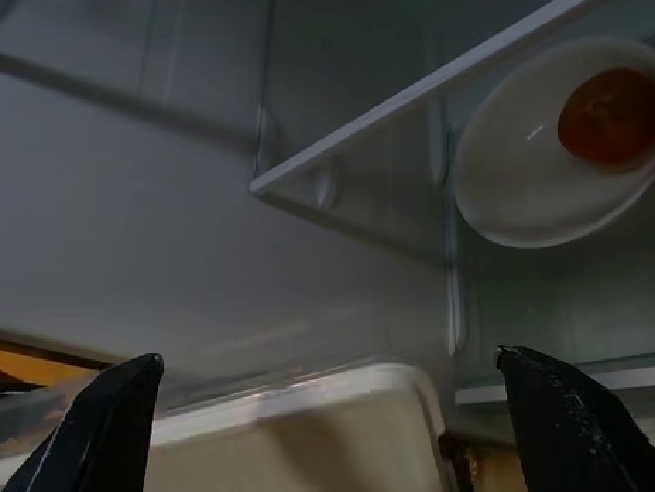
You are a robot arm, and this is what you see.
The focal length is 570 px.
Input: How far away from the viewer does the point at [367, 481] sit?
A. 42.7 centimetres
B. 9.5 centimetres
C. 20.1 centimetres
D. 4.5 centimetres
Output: C. 20.1 centimetres
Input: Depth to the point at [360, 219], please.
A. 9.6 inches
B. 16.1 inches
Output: B. 16.1 inches
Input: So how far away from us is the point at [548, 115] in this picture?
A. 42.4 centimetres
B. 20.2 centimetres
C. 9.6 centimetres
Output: A. 42.4 centimetres
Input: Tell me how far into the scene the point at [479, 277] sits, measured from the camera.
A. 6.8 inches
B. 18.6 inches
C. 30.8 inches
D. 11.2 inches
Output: B. 18.6 inches
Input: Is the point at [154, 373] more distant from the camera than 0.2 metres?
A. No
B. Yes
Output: A. No
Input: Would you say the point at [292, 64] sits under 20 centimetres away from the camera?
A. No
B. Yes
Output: A. No
